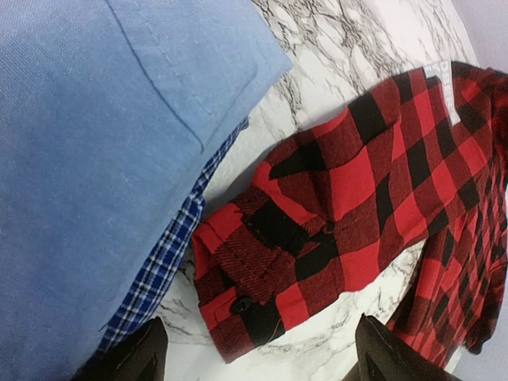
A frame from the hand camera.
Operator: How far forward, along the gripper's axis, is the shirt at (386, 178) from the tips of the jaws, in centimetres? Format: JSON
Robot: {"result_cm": 11.2}
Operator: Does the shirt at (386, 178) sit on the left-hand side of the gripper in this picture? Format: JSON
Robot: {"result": false}
